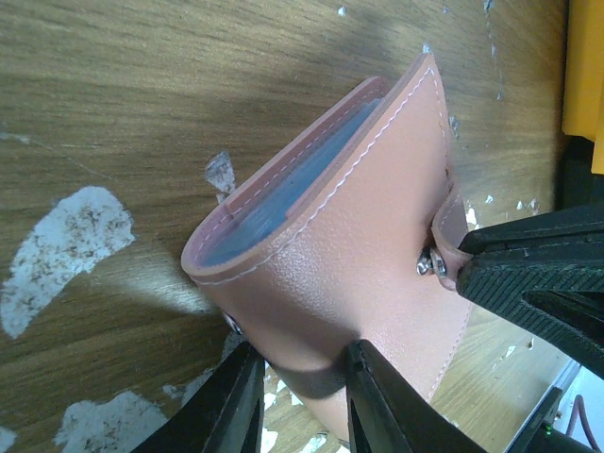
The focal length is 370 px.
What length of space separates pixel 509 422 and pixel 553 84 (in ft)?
1.003

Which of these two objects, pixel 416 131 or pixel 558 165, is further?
pixel 558 165

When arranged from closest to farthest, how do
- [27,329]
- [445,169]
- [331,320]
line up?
[27,329], [331,320], [445,169]

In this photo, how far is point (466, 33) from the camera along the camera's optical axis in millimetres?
131

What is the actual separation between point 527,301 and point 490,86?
0.325ft

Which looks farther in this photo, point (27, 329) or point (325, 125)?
point (325, 125)

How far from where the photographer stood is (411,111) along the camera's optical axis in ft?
0.278

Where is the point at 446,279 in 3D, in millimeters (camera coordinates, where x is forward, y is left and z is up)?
(105, -42, -14)

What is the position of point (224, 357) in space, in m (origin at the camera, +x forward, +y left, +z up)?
(0.090, 0.019, -0.031)

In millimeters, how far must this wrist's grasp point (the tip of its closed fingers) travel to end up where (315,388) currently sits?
8

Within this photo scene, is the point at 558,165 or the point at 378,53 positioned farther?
the point at 558,165

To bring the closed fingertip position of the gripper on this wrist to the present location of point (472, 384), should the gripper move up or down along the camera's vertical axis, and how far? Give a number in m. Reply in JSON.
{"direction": "down", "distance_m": 0.065}

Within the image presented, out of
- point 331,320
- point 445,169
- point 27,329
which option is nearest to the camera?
point 27,329

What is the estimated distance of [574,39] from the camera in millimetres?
195

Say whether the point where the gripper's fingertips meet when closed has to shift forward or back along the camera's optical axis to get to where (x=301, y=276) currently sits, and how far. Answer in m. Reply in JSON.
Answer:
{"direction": "back", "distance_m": 0.024}

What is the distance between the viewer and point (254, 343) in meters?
0.077

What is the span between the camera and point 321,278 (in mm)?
76

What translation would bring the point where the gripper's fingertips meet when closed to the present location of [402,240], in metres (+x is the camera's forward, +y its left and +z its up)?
(0.000, -0.026, 0.032)

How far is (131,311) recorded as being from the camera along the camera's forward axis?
7.2 cm

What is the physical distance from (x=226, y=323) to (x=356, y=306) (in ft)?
0.102

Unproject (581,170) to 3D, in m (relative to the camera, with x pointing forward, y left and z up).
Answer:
(0.237, -0.182, 0.039)

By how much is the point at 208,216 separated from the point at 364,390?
0.048 meters

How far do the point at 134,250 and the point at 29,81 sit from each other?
0.102 ft

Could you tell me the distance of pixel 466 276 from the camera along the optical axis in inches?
3.75

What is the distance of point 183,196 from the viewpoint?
0.241ft

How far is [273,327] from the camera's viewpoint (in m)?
0.074
